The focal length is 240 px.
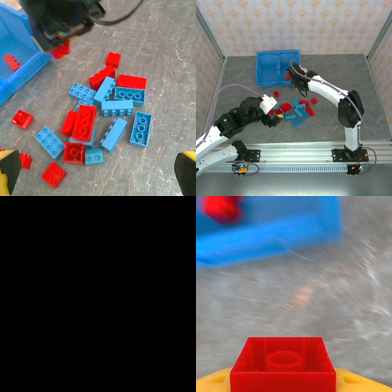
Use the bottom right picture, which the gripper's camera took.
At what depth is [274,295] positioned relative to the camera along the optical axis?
216mm

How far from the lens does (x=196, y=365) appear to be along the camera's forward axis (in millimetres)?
225

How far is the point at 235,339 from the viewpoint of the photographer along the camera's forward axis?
8.67 inches

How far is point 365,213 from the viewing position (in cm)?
20.6

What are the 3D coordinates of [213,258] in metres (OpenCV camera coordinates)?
(-0.063, -0.028, 0.183)

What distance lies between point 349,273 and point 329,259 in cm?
2.1

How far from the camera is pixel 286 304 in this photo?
8.41 inches

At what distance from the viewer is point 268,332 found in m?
0.21

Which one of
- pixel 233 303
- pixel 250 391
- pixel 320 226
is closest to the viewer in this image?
pixel 250 391

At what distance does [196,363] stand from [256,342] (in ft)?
0.53

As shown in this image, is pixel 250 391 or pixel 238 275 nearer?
pixel 250 391

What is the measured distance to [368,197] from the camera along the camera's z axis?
206 mm

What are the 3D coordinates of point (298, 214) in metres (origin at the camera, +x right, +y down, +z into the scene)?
(0.004, -0.072, 0.212)

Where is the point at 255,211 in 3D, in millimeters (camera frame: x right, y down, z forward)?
(-36, -77, 219)

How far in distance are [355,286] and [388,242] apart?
0.05m

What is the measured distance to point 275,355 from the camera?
0.08 meters

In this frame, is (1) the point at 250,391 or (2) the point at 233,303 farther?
(2) the point at 233,303

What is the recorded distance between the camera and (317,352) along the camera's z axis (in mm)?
90

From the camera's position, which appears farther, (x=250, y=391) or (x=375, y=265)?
(x=375, y=265)

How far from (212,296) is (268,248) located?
8.3 centimetres

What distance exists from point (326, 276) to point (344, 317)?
0.04 m

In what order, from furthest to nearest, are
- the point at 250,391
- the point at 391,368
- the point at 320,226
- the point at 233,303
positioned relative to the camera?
the point at 233,303 → the point at 391,368 → the point at 320,226 → the point at 250,391
